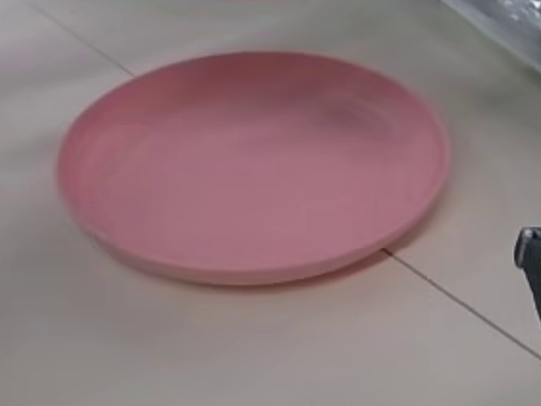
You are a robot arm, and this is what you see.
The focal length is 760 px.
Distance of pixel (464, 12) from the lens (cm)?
49.8cm.
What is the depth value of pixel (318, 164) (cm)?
41.6cm.
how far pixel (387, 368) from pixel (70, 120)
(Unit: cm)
26.7cm.
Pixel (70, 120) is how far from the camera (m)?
0.476m.
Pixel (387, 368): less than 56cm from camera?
Yes.
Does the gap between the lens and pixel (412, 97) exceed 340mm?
Yes.
